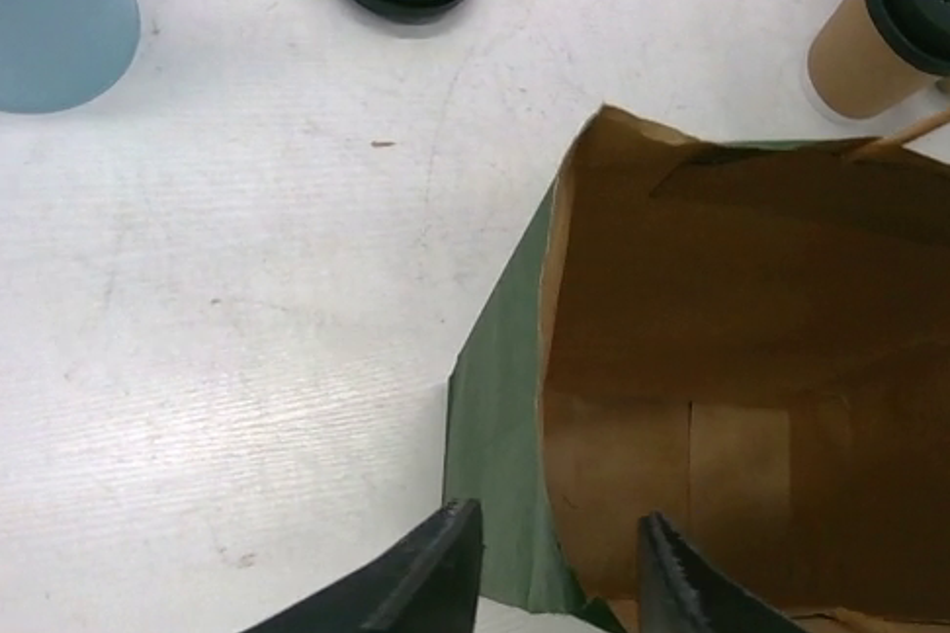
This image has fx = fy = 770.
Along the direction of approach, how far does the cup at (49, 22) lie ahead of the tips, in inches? 10.2 in
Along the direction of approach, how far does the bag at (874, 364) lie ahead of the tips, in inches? 6.4 in
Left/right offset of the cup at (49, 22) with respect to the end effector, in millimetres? left 228 mm
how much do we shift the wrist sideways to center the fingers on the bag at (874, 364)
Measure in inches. right 5.3 in
